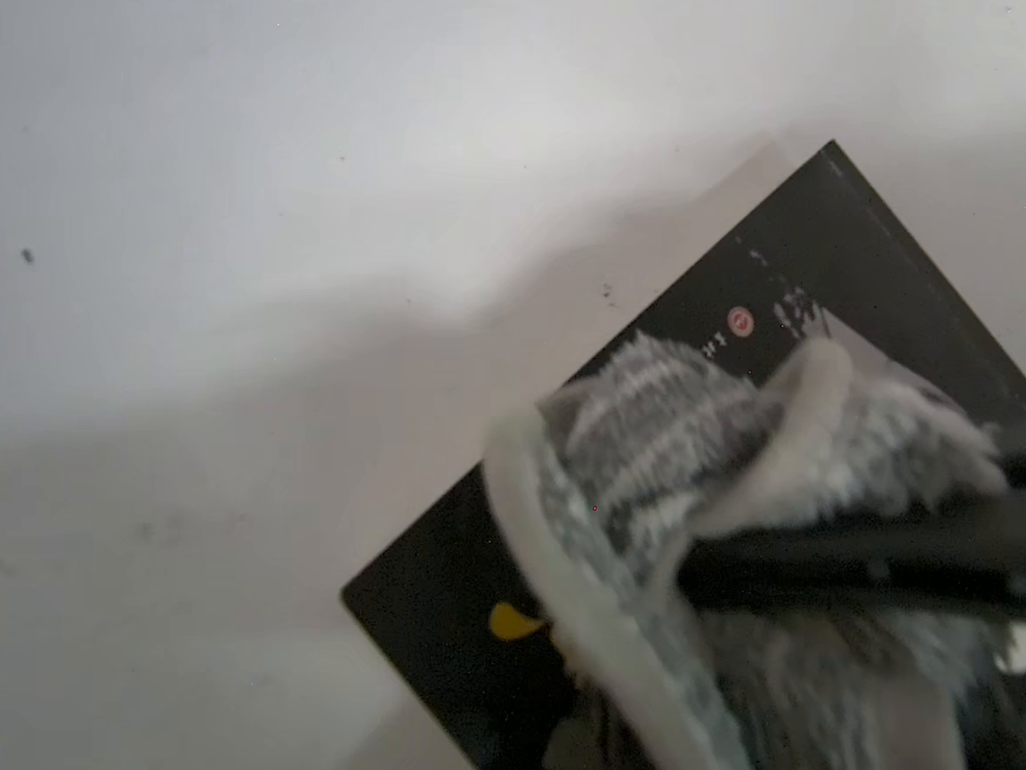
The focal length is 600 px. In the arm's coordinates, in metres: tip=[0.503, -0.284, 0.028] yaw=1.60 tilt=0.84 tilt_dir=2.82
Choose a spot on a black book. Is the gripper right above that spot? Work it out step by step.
Black book: at (842, 263)
Going straight down, the gripper lands at: (575, 693)
Offset right in the picture ≈ 0.063 m
Offset up in the picture ≈ 0.085 m
Picture right, in the arm's axes = (cos(yaw), sin(yaw)) = (cos(1.60), sin(1.60)) = (-0.029, 1.000)
Picture up, in the arm's axes = (-sin(yaw), cos(yaw)) = (-1.000, -0.029)
Move = offset right × picture right + offset up × picture up = 0.063 × (-0.029, 1.000) + 0.085 × (-1.000, -0.029) = (-0.087, 0.061) m
New position = tip + move = (0.503, -0.284) + (-0.087, 0.061) = (0.416, -0.223) m
Distance to move = √((-0.087)² + 0.061²) = 0.106 m
Lined up (within 0.02 m)? 0.106 ≥ 0.02, so no
